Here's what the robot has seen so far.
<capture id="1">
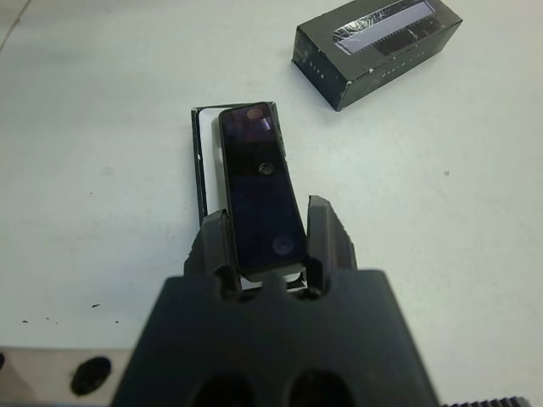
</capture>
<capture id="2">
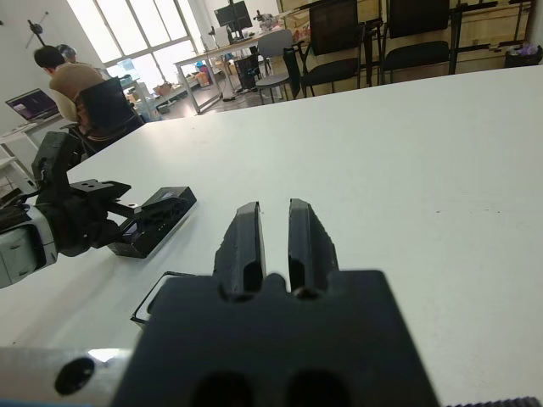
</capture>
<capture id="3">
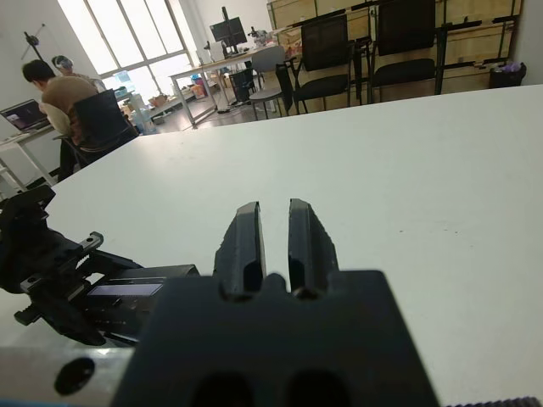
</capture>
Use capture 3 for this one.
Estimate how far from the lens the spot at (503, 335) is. About 162 millimetres
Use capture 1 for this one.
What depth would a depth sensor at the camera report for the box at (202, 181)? About 135 millimetres
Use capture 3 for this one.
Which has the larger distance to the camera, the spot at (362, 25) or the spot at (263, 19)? The spot at (263, 19)
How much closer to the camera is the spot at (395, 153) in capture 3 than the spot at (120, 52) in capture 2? 3277 millimetres
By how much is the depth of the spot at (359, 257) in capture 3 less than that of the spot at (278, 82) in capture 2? 2141 millimetres
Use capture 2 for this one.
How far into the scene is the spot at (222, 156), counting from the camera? About 499 millimetres
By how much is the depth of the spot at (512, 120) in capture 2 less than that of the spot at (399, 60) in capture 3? 1955 millimetres
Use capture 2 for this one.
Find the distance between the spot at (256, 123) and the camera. About 608 millimetres
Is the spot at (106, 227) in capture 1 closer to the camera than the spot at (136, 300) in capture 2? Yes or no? Yes
